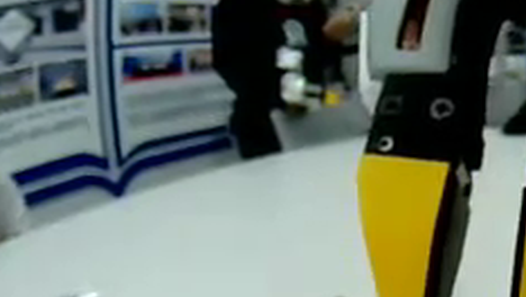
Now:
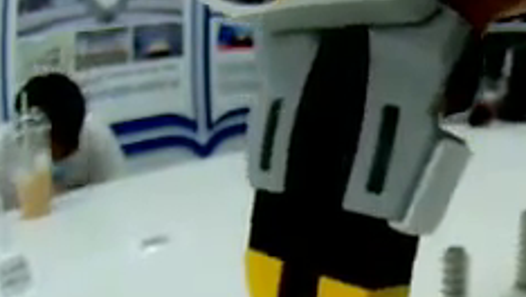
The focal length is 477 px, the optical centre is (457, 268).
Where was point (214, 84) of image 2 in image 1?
[122, 118]
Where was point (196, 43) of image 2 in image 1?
[102, 78]
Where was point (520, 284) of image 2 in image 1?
out of view
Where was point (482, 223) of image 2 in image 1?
hidden
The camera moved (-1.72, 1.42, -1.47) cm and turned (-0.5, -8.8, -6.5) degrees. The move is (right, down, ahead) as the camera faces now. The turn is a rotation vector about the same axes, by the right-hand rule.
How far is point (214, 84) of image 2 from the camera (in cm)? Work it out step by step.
In image 1: (122, 118)
Lens distortion: too large to triangulate
Depth by eye ≈ 196.5 cm
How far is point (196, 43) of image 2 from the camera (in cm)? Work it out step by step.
In image 1: (102, 78)
Lens distortion: too large to triangulate
Depth by eye ≈ 181.6 cm
